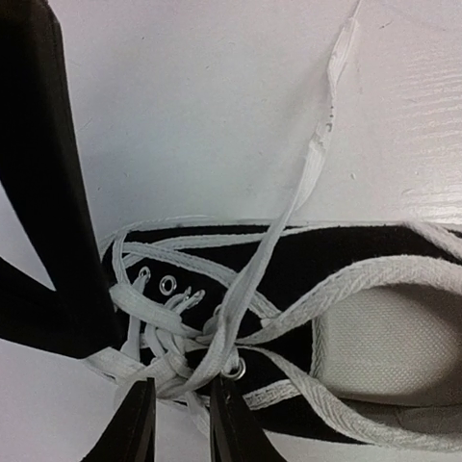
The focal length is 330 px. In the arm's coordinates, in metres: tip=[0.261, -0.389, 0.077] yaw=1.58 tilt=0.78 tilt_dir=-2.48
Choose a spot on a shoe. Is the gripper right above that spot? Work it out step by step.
Shoe: pixel (367, 339)
Spot straight below the gripper: (196, 386)
Error right in the picture ≈ 0.052 m
Error up in the picture ≈ 0.011 m
Picture right, in the arm's axes = (cos(yaw), sin(yaw)) = (cos(1.58), sin(1.58)) = (-0.009, 1.000)
Picture up, in the arm's axes = (-sin(yaw), cos(yaw)) = (-1.000, -0.009)
Move = error right * picture right + error up * picture up = 0.052 * (-0.009, 1.000) + 0.011 * (-1.000, -0.009) = (-0.011, 0.052) m
Target = tip + move = (0.261, -0.389) + (-0.011, 0.052) = (0.250, -0.337) m
Distance to move = sqrt((-0.011)^2 + 0.052^2) = 0.053 m
Lined up (within 0.02 m)? 0.053 >= 0.02, so no
